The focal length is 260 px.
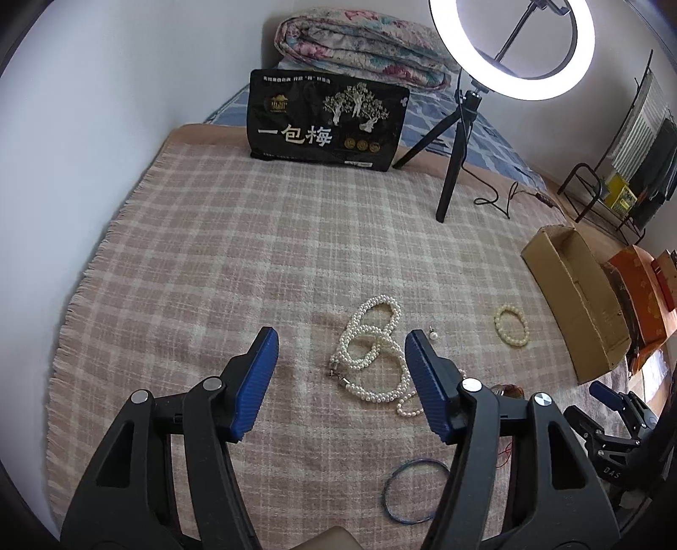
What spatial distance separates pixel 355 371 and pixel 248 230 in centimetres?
19.3

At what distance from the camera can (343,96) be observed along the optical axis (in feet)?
1.04

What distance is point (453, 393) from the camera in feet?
0.23

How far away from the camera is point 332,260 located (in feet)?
0.94

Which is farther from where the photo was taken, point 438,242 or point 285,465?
point 438,242

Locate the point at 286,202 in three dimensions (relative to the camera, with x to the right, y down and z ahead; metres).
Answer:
(-0.069, -0.083, 0.327)

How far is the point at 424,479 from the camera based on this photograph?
0.542 feet

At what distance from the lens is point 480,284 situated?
1.005 feet

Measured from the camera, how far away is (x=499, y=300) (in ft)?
0.97

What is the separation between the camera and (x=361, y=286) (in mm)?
273

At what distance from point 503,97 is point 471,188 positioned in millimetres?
1457

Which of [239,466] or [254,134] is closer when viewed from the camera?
[239,466]

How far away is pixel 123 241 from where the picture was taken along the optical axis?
24.0cm

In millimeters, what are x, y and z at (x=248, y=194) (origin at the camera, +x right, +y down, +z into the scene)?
(-121, -96, 324)

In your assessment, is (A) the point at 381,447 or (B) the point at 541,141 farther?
(B) the point at 541,141

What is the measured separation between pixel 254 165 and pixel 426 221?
0.27 metres

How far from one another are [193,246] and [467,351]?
1.064ft

